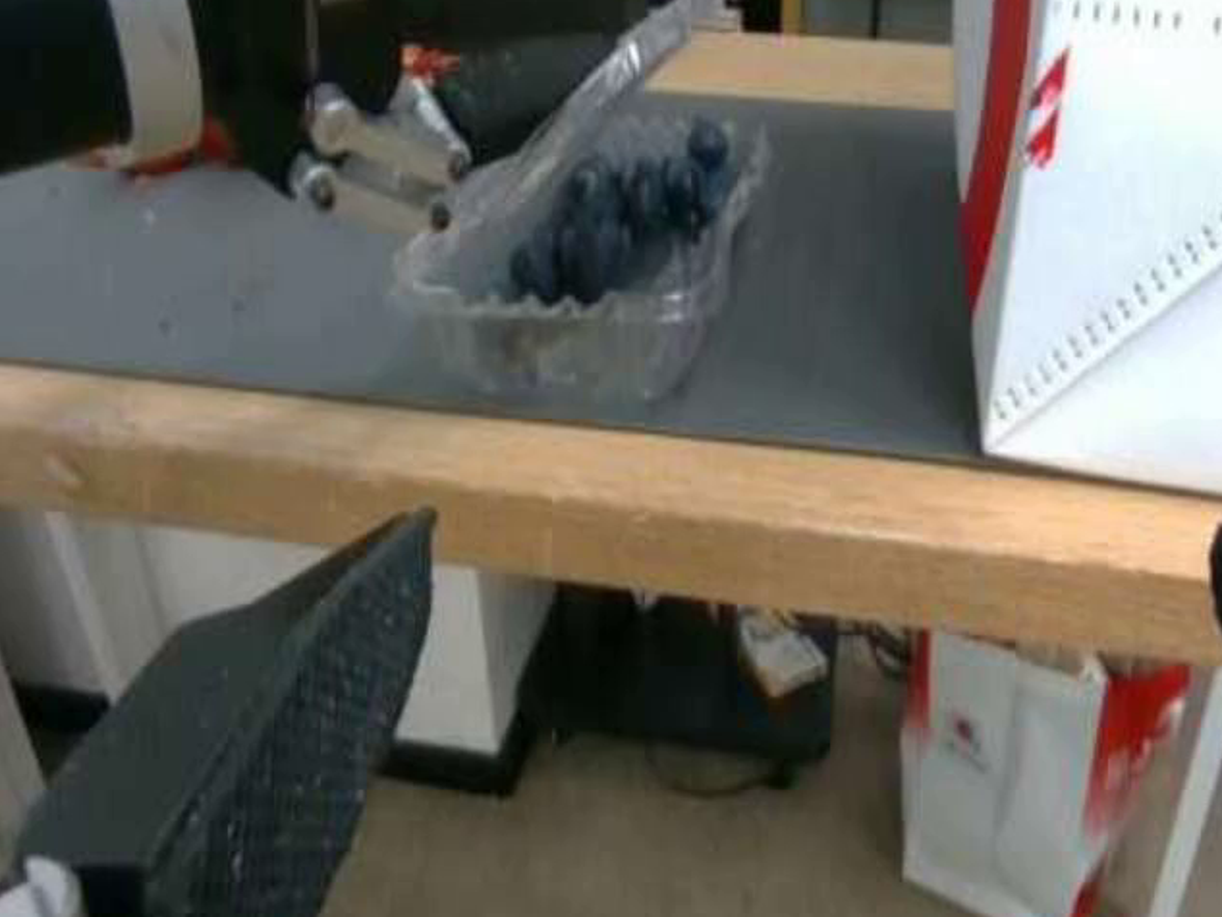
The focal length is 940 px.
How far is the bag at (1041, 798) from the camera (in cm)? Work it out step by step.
Actual span ~ 25.7 cm
Edge pixels: (901, 777), (1127, 811)
Span in pixels = sqrt((1127 - 901)**2 + (811 - 777)**2) = 229 px
Distance from the camera = focal length * actual span / span in pixels = 940 * 25.7 / 229 = 105.5 cm
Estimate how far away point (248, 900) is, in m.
0.079
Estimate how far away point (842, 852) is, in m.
1.239
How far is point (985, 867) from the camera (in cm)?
114.4
